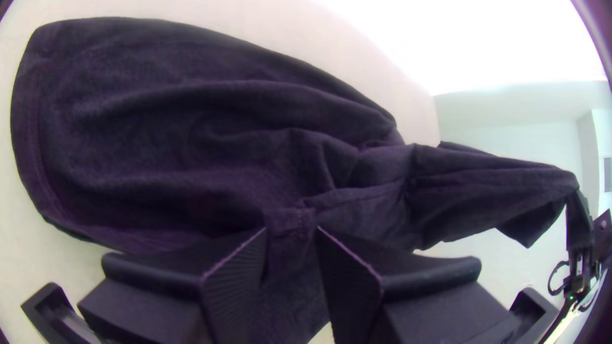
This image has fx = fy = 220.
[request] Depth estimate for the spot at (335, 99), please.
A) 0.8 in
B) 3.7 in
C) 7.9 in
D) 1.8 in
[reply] C
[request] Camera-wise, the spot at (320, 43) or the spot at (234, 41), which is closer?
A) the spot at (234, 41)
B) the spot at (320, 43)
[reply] A
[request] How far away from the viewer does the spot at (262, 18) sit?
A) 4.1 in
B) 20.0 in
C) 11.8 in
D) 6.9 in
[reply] D
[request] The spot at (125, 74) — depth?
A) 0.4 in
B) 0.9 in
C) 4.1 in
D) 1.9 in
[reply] C
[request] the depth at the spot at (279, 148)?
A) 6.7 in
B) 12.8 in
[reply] A
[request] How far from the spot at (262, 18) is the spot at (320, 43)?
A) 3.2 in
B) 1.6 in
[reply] A
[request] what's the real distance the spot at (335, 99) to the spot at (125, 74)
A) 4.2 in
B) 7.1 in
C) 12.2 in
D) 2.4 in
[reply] B
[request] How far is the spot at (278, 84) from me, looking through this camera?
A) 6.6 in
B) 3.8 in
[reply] A
